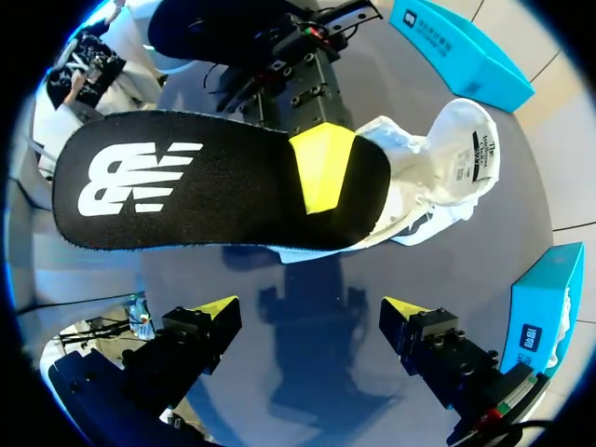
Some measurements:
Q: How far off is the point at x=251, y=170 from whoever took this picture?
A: 75 mm
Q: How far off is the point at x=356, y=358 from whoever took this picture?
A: 212 mm
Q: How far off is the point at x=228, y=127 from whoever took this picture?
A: 67 mm
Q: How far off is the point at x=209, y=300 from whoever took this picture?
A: 224 mm
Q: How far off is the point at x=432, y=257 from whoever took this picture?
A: 225 mm
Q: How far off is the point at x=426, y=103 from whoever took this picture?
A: 254 mm
